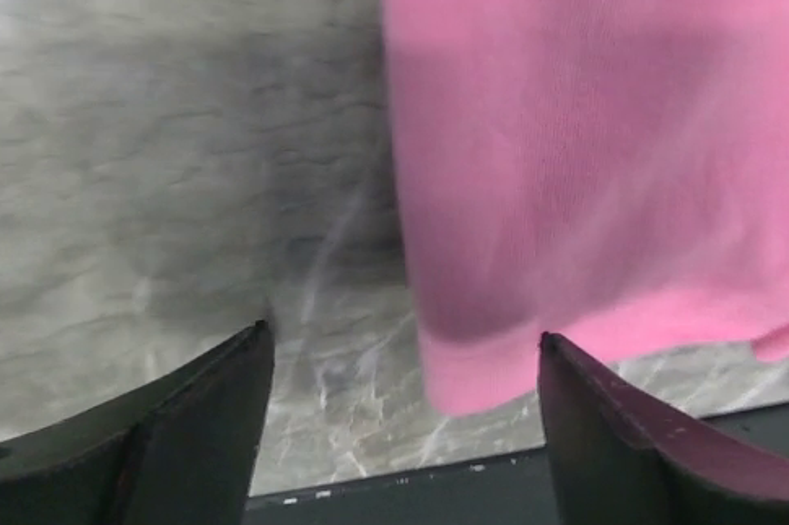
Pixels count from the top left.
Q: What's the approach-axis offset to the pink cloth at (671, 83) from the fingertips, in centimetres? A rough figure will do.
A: 2 cm
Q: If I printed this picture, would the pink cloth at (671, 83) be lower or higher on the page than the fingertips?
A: higher
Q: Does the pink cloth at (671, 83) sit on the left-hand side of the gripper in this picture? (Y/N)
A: N
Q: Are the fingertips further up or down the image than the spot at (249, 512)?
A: up
